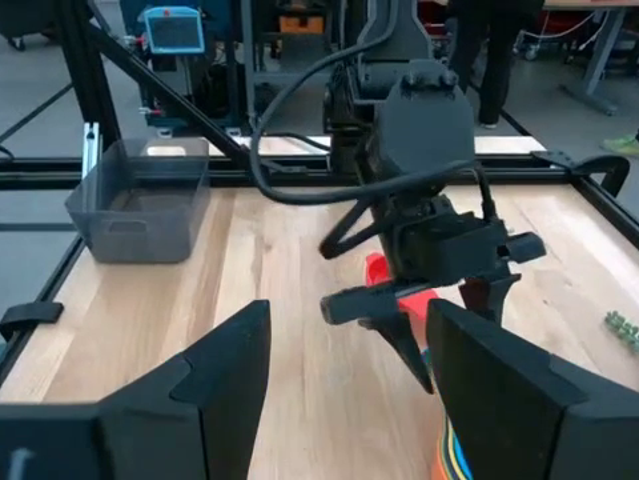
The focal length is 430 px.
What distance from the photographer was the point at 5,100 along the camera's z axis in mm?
3272

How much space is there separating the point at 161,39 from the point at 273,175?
2.08m

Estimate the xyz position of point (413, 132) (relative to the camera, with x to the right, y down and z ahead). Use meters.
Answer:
(0.057, -0.066, 0.265)

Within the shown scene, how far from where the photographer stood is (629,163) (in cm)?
68.1

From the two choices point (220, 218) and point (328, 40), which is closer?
point (220, 218)

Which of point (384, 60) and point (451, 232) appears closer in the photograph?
point (451, 232)

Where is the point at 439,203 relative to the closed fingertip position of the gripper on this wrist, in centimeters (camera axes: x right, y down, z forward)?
(8.0, -4.6, 20.6)

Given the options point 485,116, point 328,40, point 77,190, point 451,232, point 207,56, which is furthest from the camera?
point 328,40

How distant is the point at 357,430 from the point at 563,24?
4256mm

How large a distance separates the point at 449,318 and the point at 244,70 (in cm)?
293.4

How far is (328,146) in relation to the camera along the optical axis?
74.0cm

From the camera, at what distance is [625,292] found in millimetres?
496

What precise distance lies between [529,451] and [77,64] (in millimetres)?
634

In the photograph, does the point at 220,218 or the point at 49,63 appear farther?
the point at 49,63

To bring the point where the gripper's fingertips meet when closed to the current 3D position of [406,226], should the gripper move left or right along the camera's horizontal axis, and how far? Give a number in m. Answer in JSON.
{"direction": "right", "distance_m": 0.056}

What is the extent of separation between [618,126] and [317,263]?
3.36 metres

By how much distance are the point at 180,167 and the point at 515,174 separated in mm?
517

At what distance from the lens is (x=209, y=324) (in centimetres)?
44.3

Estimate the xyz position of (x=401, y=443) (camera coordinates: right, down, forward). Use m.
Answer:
(0.066, 0.165, 0.349)

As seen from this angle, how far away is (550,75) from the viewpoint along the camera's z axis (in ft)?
12.87

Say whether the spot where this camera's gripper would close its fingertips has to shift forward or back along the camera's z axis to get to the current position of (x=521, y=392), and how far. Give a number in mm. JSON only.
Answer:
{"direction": "back", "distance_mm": 42}

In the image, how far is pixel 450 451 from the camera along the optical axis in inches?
11.41

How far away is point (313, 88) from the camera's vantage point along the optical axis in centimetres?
331.2

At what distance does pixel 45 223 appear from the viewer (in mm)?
2066

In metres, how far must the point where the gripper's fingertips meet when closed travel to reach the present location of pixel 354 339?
0.33

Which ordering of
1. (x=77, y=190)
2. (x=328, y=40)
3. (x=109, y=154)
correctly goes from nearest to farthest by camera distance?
(x=77, y=190)
(x=109, y=154)
(x=328, y=40)

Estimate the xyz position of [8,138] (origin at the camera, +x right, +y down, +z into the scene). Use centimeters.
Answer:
(-207.6, -68.0, 277.8)
